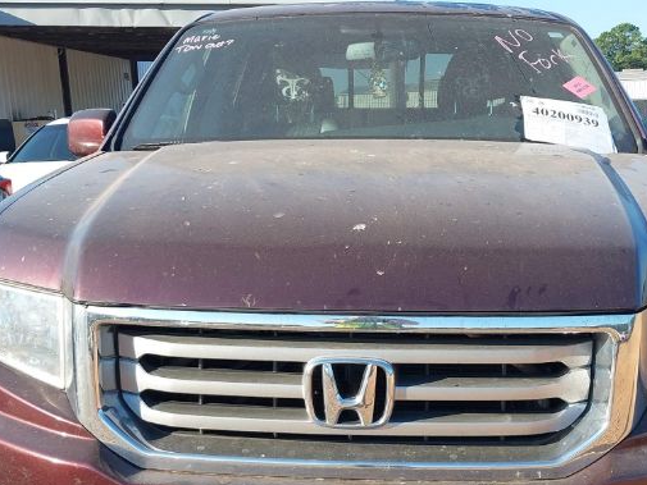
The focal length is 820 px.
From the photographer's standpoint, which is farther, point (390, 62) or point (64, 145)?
point (64, 145)

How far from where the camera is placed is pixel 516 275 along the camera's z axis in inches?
67.7

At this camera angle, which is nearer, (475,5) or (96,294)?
(96,294)

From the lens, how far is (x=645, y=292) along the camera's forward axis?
1740 millimetres

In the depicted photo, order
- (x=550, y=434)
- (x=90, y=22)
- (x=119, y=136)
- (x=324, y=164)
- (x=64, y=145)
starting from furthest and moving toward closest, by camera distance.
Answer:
(x=90, y=22), (x=64, y=145), (x=119, y=136), (x=324, y=164), (x=550, y=434)

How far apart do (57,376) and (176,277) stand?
0.38 m

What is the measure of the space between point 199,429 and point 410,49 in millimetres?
1955

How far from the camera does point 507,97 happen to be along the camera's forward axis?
10.2 feet

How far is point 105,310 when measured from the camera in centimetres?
178

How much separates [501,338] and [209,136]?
63.9 inches

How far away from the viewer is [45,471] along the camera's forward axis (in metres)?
1.78

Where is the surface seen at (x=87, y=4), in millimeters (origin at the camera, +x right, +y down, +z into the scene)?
(-4158, -4192, 15040)

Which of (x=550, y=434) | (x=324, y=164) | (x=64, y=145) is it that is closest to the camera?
(x=550, y=434)

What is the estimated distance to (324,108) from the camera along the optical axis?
311 cm

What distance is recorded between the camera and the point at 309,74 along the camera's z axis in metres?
3.19

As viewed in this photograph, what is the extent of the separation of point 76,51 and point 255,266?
75.3ft

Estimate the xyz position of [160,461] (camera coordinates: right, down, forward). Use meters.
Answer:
(-0.35, 0.47, 1.76)

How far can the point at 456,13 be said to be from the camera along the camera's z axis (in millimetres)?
3446

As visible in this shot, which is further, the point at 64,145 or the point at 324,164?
the point at 64,145

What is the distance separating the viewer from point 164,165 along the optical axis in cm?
250

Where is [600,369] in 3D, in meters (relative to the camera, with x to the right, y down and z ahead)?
(0.59, 0.27, 1.73)

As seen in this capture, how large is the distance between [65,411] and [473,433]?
2.96 ft

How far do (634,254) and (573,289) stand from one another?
0.20 m
